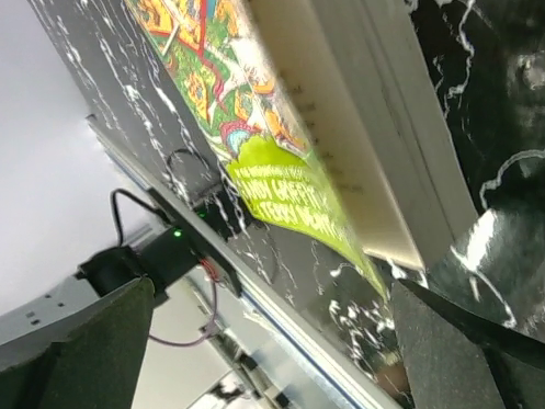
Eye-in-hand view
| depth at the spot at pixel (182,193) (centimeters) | 47 |
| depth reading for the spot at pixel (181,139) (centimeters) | 35 |
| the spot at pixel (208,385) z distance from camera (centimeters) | 223 |
